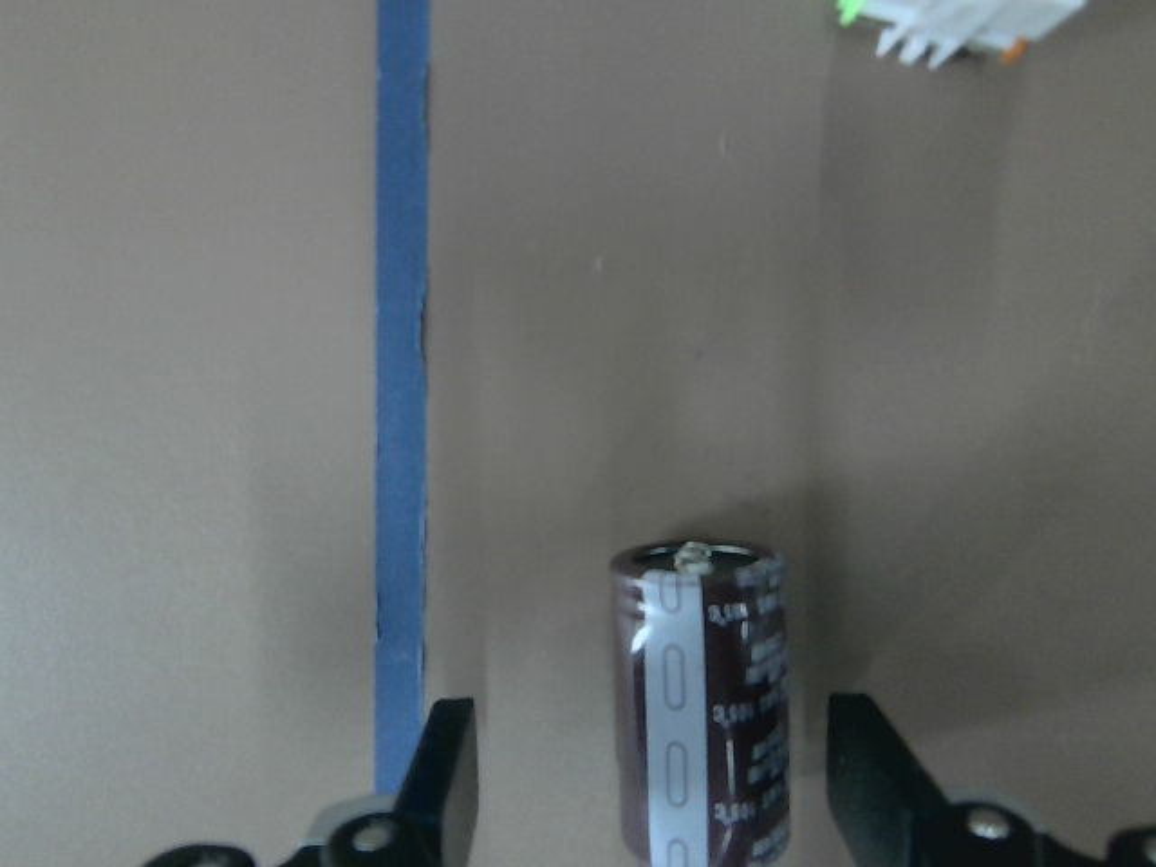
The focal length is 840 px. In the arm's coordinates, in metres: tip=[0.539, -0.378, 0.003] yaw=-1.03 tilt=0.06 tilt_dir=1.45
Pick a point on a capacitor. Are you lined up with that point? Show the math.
Capacitor: pixel (707, 714)
Where the gripper would land: (647, 736)
Gap right in the picture ≈ 0.009 m
Gap up in the picture ≈ 0.015 m
Picture right, in the arm's axes = (cos(yaw), sin(yaw)) = (cos(-1.03), sin(-1.03)) = (0.515, -0.857)
Picture up, in the arm's axes = (-sin(yaw), cos(yaw)) = (0.857, 0.515)
Move = gap right · picture right + gap up · picture up = 0.009 · (0.515, -0.857) + 0.015 · (0.857, 0.515) = (0.017, 0.000) m
Target = tip + move = (0.539, -0.378) + (0.017, 0.000) = (0.556, -0.378) m
Distance to move = √(0.017² + 0.000²) = 0.017 m
Lined up (within 0.02 m)? 0.017 < 0.02, so yes
